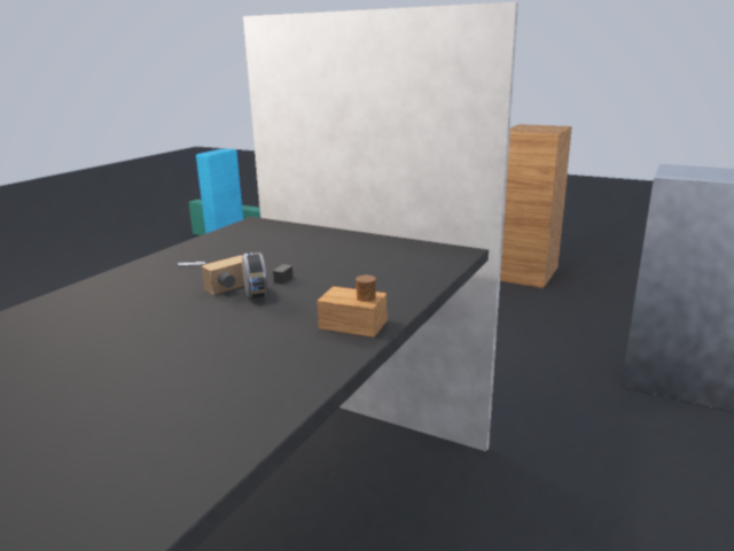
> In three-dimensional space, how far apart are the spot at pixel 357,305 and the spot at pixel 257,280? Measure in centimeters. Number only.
22.9
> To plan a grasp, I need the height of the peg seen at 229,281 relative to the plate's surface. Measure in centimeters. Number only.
2.4
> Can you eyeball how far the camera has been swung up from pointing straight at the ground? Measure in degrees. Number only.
69
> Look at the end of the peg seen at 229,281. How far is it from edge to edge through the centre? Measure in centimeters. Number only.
2.6
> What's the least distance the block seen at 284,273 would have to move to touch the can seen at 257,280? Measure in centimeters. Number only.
3.2
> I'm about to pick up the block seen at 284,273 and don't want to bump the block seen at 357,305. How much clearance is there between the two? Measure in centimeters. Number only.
18.1
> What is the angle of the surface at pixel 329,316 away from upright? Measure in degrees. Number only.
0
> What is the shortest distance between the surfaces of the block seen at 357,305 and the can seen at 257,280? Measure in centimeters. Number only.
13.9
